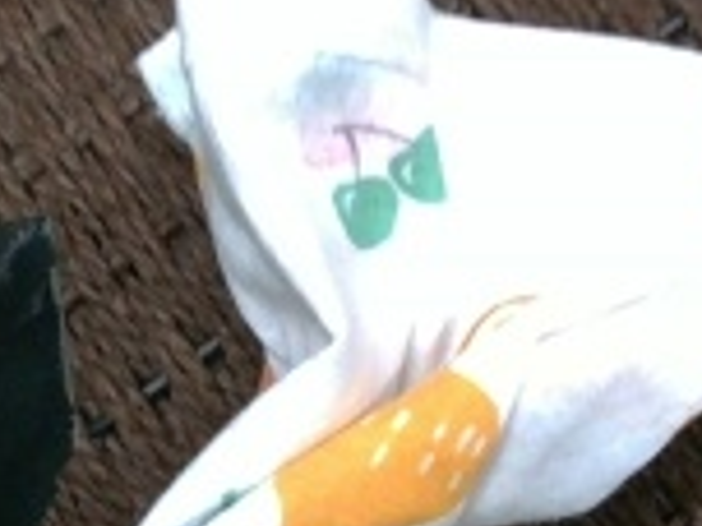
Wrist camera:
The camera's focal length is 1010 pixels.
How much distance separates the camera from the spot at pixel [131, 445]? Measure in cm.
19.1 centimeters
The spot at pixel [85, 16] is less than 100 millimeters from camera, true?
no
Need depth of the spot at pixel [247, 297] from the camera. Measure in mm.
173 millimeters
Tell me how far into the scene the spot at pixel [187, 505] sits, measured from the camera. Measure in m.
0.154 meters
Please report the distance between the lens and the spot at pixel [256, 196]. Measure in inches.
6.3 inches
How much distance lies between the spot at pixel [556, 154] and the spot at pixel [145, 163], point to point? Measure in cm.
8.1 centimeters
